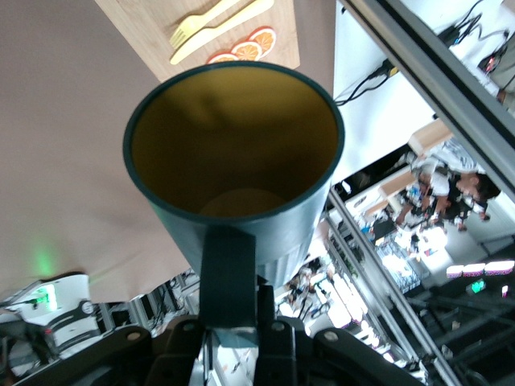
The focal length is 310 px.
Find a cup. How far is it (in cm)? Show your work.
Position in the image: (265, 234)
Edge pixels: (126, 130), (324, 199)
Apparent size = √((324 - 126)² + (199 - 130)²) = 210 px
True size ≈ 7.8 cm
Depth = focal length × true size / apparent size = 310 × 7.8 / 210 = 11.5 cm
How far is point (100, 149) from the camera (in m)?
0.570
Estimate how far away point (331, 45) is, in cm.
62.8
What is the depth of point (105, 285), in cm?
122.3
